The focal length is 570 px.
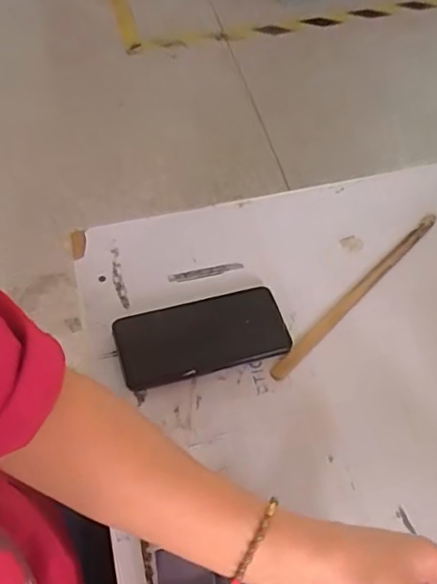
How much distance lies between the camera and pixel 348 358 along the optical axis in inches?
22.11

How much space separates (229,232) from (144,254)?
0.097 meters

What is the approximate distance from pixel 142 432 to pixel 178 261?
0.281m

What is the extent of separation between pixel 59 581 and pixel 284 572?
0.166m

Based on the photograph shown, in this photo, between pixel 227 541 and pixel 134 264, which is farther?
pixel 134 264

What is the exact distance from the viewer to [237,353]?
21.59 inches

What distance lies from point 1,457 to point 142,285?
0.287 metres

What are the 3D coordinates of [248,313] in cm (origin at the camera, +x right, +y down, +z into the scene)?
(2.9, 2.3, 57.7)

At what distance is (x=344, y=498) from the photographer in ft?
1.591

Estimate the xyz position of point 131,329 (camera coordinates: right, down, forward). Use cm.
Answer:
(-8.7, 3.9, 56.4)

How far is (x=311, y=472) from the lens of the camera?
49.7 centimetres

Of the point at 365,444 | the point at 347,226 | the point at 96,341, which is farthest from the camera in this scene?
the point at 347,226

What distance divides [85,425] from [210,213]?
13.84 inches

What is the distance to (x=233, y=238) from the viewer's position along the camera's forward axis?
0.639 metres

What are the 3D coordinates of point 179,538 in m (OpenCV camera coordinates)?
(-0.026, 0.160, 0.359)

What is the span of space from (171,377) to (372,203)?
1.026 feet

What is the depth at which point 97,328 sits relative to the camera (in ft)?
1.932

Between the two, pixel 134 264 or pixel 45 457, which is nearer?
pixel 45 457

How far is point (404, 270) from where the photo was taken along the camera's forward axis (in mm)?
625

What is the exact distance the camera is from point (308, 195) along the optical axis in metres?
0.674

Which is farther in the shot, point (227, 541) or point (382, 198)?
point (382, 198)

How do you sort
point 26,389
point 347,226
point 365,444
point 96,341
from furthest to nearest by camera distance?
point 347,226 > point 96,341 > point 365,444 > point 26,389

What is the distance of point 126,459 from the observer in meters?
0.365
